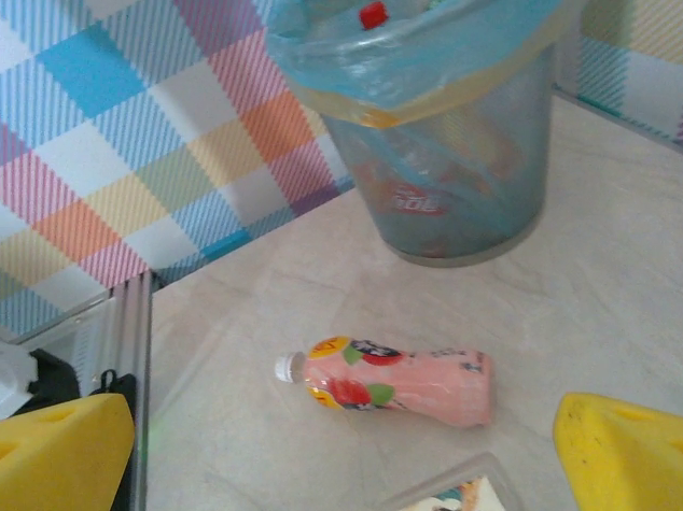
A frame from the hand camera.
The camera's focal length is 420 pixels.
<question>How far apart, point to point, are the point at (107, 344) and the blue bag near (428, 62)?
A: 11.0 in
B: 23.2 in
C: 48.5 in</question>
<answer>B</answer>
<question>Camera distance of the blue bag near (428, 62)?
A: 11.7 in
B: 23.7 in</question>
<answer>A</answer>
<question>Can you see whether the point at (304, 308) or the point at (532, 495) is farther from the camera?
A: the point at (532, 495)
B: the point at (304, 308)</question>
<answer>B</answer>
